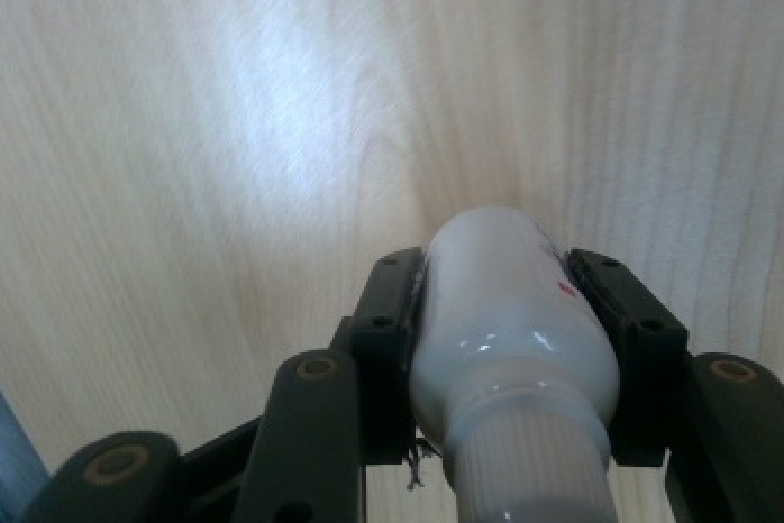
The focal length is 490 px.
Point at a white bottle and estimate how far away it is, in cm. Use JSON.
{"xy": [515, 373], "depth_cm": 6.6}
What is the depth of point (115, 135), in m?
0.116
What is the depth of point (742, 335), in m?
0.140
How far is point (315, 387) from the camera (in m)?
0.068
